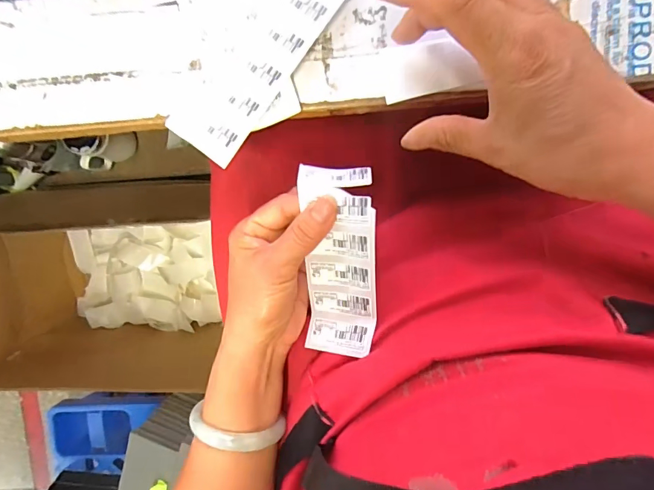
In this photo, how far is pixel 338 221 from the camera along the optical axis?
0.885 feet

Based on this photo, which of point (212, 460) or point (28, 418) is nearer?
point (212, 460)

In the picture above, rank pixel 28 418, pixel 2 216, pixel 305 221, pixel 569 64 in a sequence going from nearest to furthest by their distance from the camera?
pixel 569 64
pixel 305 221
pixel 2 216
pixel 28 418

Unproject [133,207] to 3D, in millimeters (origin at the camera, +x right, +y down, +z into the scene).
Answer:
(-569, -111, 1227)

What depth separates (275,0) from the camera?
0.899ft

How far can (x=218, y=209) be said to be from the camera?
38.3cm

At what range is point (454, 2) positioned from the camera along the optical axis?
0.594 ft

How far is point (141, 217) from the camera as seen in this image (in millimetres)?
1258

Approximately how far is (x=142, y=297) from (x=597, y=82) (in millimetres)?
1013

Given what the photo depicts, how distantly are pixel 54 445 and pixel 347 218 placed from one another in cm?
112.3

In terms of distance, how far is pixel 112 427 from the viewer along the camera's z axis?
1027mm

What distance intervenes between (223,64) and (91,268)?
99.8cm

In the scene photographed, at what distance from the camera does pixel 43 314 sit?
94.3cm

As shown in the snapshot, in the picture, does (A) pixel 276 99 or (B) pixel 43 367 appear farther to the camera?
(B) pixel 43 367

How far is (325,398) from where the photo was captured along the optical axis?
28.8 centimetres

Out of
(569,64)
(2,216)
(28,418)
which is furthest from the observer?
(28,418)

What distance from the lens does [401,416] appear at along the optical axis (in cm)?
24.3

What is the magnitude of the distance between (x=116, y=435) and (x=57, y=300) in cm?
36.0

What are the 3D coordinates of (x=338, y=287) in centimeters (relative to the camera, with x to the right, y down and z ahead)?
(0.9, 3.1, 29.8)

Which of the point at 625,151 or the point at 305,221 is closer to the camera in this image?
the point at 625,151

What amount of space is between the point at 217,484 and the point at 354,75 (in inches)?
11.61

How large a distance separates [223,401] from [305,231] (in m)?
0.13

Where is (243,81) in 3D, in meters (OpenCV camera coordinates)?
(-0.057, -0.112, 0.282)
